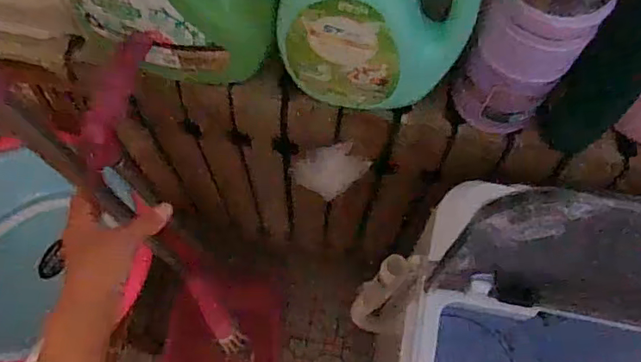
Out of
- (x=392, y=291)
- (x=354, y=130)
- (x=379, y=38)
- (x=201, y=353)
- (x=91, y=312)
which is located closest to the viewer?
(x=379, y=38)

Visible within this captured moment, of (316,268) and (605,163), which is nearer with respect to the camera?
(605,163)

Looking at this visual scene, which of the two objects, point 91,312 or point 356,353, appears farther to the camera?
point 356,353

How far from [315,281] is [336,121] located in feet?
2.169

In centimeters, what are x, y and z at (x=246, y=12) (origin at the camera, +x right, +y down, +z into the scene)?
(-6.8, -15.6, 47.3)

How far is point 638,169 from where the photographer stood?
0.540 meters

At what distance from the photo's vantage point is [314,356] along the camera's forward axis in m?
1.137

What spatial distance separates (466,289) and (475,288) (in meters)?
0.011

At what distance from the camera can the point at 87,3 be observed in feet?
1.570

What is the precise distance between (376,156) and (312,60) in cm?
16.2

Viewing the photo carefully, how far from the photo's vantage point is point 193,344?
1114 millimetres

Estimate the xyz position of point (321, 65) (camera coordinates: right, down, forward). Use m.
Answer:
(0.001, -0.110, 0.484)

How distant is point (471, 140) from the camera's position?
1.792ft

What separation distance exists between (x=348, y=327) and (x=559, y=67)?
84.3 centimetres

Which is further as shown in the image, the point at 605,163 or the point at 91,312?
the point at 91,312

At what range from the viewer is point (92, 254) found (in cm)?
87.0

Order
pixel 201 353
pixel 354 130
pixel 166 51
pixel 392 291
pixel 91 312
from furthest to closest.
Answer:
pixel 201 353
pixel 91 312
pixel 392 291
pixel 354 130
pixel 166 51

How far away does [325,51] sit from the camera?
1.521 feet

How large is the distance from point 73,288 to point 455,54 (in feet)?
2.316

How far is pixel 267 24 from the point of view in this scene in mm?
481

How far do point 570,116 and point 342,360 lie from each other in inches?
32.12

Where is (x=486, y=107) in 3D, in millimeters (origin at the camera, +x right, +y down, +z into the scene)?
(166, -74, 509)

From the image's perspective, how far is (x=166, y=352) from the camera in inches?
43.49
